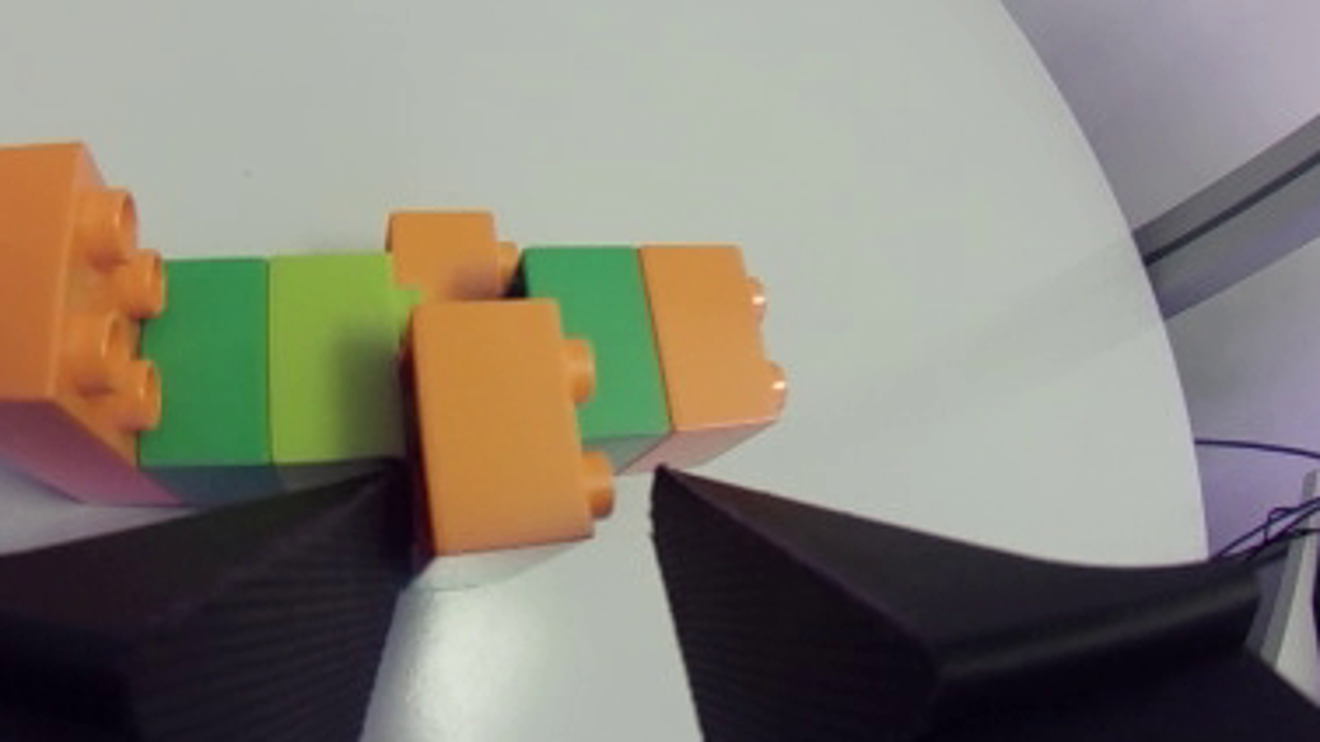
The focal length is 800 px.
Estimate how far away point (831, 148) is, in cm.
27.0
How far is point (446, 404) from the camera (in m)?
0.121
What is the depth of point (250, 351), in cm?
10.4
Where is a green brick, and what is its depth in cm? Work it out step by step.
Pixel: (586, 278)
Edge pixels: (574, 251), (618, 467)
Span in the image = √((618 - 574)² + (467 - 251)²) = 220 px
Actual span ≈ 4.1 cm
Distance = focal length · actual span / span in the image = 800 · 4.1 / 220 = 14.9 cm
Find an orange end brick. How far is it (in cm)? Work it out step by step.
Pixel: (516, 481)
Edge pixels: (496, 302), (524, 545)
Span in the image = √((524 - 496)² + (545 - 302)²) = 245 px
Actual span ≈ 3.9 cm
Distance = focal length · actual span / span in the image = 800 · 3.9 / 245 = 12.7 cm
